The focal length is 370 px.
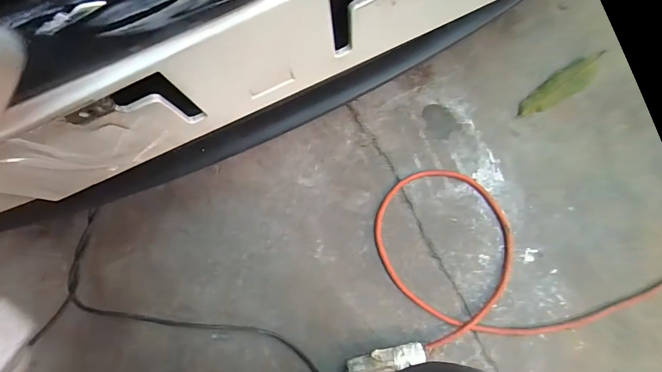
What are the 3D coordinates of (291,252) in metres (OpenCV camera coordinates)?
(-0.064, 0.107, 0.590)

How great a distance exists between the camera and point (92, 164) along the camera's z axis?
281 millimetres

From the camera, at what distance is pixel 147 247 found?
597 millimetres

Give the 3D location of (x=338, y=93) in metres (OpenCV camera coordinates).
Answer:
(0.009, -0.114, 0.450)

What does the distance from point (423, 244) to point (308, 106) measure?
0.937 feet

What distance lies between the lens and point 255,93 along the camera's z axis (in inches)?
11.33

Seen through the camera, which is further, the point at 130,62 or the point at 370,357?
the point at 370,357

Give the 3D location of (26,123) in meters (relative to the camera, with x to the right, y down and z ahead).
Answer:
(-0.171, -0.035, 0.206)

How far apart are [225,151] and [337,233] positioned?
23.0 cm

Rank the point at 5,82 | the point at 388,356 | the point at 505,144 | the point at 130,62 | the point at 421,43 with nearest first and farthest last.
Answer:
the point at 5,82, the point at 130,62, the point at 421,43, the point at 388,356, the point at 505,144

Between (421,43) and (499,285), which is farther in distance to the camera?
(499,285)

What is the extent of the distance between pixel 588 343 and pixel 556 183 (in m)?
0.26

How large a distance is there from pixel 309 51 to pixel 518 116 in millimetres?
451

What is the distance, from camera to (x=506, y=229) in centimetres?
55.9

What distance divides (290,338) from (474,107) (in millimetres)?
475

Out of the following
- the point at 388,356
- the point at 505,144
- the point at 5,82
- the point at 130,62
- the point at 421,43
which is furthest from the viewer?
the point at 505,144

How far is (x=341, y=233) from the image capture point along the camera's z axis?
1.927 ft

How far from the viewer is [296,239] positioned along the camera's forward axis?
591 mm

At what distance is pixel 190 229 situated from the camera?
0.59 m

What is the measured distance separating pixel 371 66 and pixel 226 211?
1.056 ft

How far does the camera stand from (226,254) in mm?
594

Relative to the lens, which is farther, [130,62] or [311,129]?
[311,129]

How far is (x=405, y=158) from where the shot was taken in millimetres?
594
